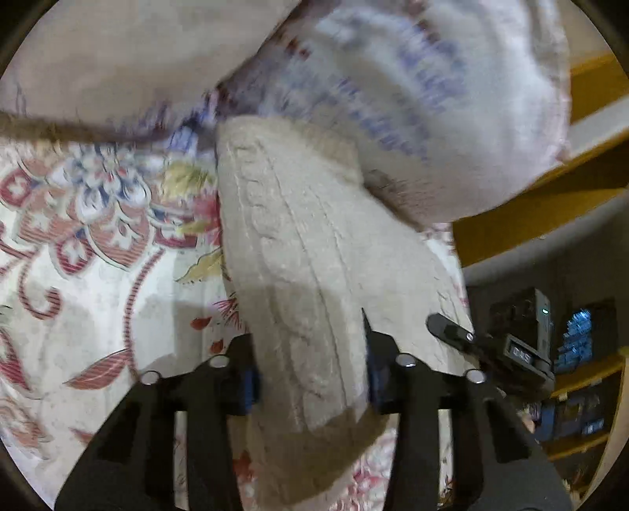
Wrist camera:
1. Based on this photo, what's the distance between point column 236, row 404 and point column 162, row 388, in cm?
approximately 2.9 cm
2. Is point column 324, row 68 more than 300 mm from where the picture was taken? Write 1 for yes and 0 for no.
0
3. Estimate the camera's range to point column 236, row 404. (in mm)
approximately 67 mm
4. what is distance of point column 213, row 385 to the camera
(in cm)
approximately 6.9 cm
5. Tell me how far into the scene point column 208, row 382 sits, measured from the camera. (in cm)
approximately 7.1 cm
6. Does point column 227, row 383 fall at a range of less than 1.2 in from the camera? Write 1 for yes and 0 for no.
0
